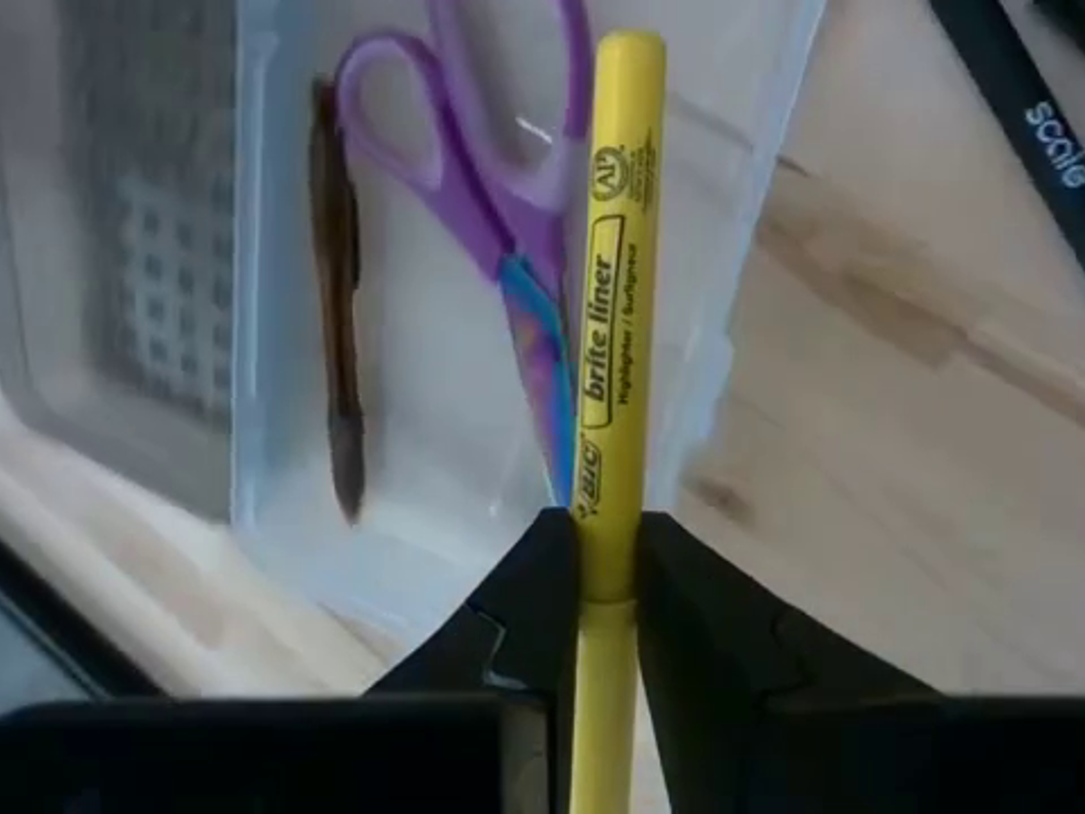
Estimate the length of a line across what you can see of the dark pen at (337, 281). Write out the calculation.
Physical size ≈ 13.9 cm
Edges: (326, 79), (352, 519)
Apparent size = √((352 - 326)² + (519 - 79)²) = 441 px
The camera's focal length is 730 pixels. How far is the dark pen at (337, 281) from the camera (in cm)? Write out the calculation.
Distance from the camera = focal length × physical size / apparent size = 730 × 13.9 / 441 = 23.0 cm
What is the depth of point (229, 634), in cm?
32.4
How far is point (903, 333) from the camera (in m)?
0.169
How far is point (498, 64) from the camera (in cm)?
18.3
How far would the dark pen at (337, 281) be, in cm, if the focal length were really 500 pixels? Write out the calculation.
Distance from the camera = focal length × physical size / apparent size = 500 × 13.9 / 441 = 15.8 cm
